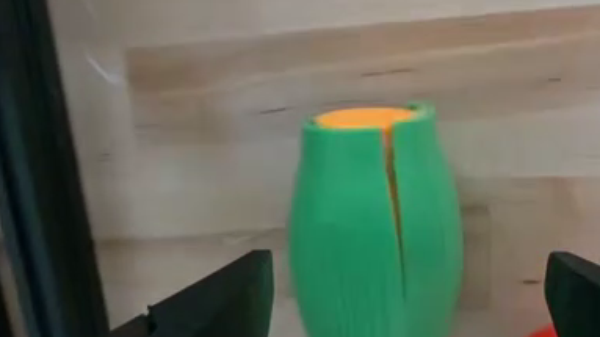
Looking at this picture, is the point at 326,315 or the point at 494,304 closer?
the point at 326,315

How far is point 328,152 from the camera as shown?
0.409 ft

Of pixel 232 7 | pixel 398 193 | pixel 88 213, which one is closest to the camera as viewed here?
pixel 398 193

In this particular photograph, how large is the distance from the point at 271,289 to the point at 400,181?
0.041 m

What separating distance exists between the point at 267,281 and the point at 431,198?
0.049 meters

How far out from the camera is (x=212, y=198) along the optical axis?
0.655ft

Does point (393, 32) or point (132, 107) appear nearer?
point (393, 32)

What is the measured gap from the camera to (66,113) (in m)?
0.203

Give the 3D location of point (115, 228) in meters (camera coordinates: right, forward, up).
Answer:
(-0.076, 0.221, -0.025)

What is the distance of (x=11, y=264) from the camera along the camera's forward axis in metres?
0.208

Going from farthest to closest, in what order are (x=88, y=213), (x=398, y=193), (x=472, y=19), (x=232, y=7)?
(x=88, y=213) > (x=232, y=7) > (x=472, y=19) > (x=398, y=193)

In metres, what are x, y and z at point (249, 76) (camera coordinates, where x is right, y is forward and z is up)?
(-0.017, 0.179, 0.032)

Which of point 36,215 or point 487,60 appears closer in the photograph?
point 487,60

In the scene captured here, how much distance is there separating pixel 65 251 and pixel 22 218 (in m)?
0.019

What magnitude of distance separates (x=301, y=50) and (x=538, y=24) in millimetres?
74

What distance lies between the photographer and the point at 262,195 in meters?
0.191

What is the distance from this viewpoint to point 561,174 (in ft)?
0.488

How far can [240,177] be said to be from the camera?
0.192m

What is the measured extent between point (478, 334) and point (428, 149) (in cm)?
8.6

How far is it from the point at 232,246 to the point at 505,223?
0.104 metres

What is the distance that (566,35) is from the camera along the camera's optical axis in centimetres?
13.8

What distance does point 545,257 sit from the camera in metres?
0.158

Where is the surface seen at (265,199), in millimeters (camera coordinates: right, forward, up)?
(-12, 191, -12)
